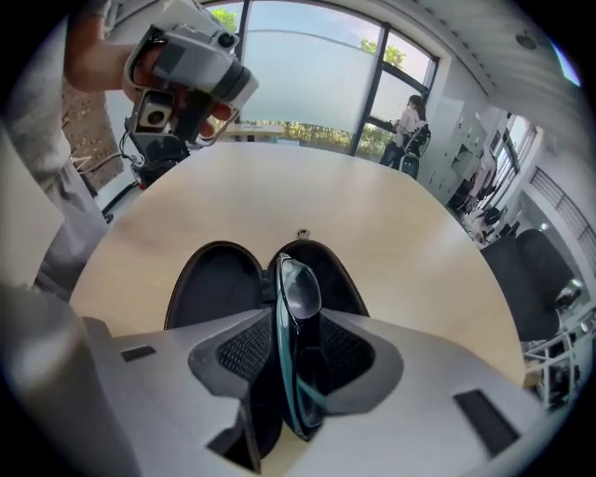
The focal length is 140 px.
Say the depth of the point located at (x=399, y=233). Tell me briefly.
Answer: Close to 24.8 centimeters.
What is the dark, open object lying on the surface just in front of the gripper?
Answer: It looks like an open black case with two rounded halves, like one for glasses.
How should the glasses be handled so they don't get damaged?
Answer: Hold them gently by the frame, without squeezing hard or touching the lenses.
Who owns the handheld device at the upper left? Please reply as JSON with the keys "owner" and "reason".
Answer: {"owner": null, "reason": "The photo shows someone holding the device, but it can't tell who owns it."}
